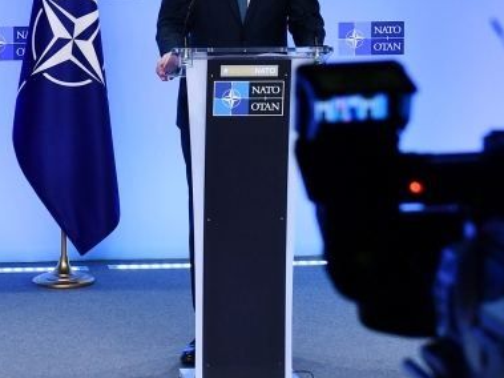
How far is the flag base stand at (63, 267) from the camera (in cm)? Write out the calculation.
Opposite edges: (66, 236), (36, 285)
Real size: about 26.3 cm
Size in the image = sqrt((66 - 36)^2 + (285 - 236)^2) = 57 px
Focal length: about 1350 px
Depth = focal length * real size / size in the image = 1350 * 26.3 / 57 = 622.9 cm
